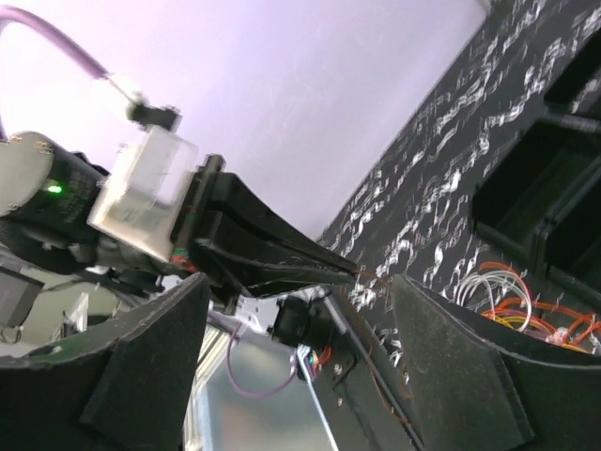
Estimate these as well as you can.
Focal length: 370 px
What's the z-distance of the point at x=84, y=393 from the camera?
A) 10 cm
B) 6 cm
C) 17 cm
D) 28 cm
B)
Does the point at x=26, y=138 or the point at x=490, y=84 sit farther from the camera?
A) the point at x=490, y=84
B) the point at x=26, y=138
A)
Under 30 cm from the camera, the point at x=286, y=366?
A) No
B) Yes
A)
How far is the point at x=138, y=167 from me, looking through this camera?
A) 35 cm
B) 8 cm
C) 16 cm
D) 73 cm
C)
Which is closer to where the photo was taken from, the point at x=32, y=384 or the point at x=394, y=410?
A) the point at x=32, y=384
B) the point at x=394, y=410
A)
